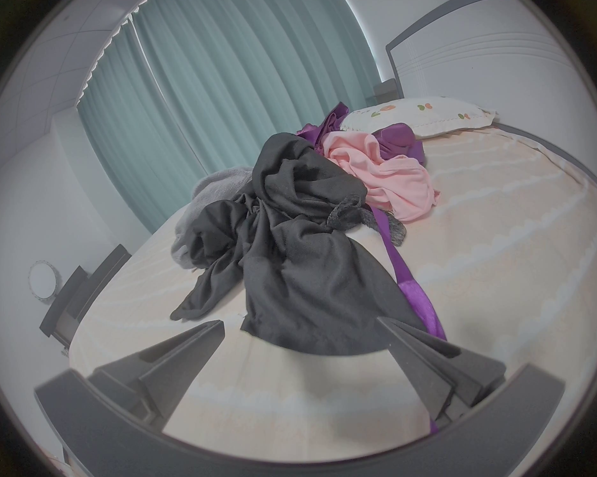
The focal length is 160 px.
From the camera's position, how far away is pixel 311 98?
1.019 metres

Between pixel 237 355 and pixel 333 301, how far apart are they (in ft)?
0.323

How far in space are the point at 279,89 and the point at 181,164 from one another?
1.195 metres

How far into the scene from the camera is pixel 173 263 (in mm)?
351

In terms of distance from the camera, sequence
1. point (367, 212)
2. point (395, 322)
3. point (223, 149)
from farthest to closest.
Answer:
point (223, 149)
point (367, 212)
point (395, 322)

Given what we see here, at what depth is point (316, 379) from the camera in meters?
0.090

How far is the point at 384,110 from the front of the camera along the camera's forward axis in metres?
0.375

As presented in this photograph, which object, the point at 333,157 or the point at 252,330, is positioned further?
the point at 333,157

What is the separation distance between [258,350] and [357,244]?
0.134 metres

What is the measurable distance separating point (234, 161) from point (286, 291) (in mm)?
1561

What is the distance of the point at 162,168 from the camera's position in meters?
1.404

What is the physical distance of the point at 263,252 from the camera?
0.574 ft

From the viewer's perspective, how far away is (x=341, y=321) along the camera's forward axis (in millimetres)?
109

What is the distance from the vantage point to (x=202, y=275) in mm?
242

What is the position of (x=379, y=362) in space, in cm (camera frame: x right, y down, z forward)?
(5.2, 7.9, 8.4)

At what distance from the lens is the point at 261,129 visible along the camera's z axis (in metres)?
1.194

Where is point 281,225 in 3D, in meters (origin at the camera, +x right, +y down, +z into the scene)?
(-0.018, -0.014, 0.181)

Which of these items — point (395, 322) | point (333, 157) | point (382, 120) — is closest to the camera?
point (395, 322)

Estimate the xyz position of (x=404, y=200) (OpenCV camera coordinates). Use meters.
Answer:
(0.116, -0.042, 0.160)

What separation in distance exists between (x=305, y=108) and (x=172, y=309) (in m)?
1.437

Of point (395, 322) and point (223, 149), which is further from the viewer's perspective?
point (223, 149)

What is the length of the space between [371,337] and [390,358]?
1.9 cm
